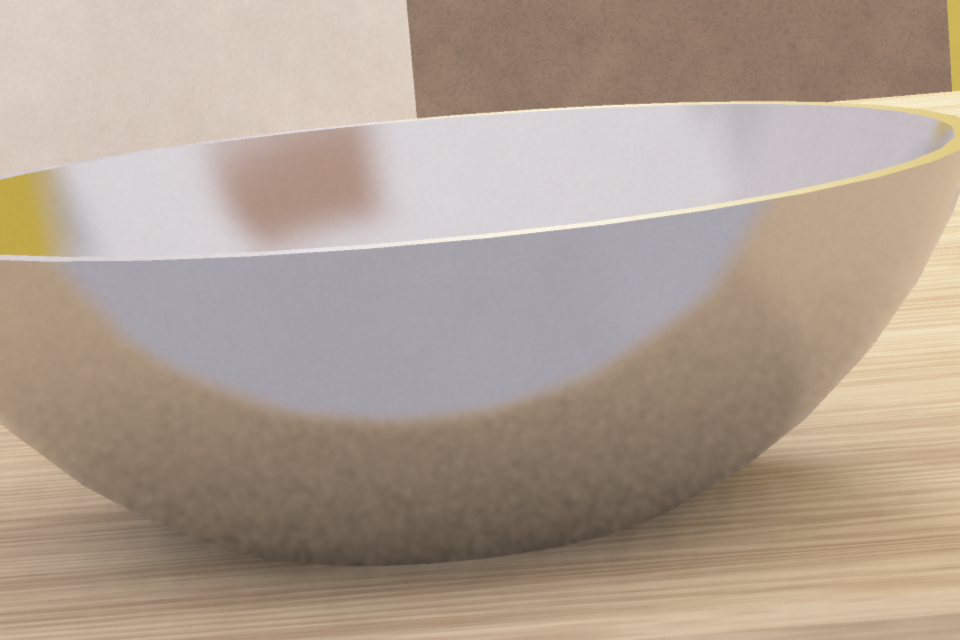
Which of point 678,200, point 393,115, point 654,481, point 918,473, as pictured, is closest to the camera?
point 654,481

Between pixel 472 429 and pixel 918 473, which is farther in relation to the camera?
pixel 918 473

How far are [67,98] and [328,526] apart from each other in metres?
0.250

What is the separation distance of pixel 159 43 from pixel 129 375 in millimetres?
267

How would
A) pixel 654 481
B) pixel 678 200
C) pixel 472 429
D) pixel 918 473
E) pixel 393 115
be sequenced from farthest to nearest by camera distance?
pixel 393 115, pixel 678 200, pixel 918 473, pixel 654 481, pixel 472 429

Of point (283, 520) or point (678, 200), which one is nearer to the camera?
point (283, 520)

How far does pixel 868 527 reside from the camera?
32.7 centimetres

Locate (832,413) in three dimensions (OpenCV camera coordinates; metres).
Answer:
(0.051, 0.014, 0.394)

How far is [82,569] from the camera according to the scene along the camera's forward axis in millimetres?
340

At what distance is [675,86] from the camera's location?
3241 millimetres

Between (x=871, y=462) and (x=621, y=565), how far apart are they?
0.181ft

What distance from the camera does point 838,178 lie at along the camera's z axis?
383 mm

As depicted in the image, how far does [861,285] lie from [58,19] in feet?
0.884

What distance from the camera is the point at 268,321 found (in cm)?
28.8

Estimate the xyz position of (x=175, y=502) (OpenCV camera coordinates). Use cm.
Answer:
(-3.6, 2.2, 31.9)

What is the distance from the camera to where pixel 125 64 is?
55.3cm

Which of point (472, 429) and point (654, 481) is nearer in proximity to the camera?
point (472, 429)

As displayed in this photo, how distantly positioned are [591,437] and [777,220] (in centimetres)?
3.2

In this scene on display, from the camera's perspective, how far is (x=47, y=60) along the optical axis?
21.36 inches

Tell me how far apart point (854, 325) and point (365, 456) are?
0.062 meters

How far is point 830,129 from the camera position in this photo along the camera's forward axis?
0.387 meters

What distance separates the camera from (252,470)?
0.306 metres

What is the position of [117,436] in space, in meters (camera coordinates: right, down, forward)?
(-0.042, 0.013, 0.310)
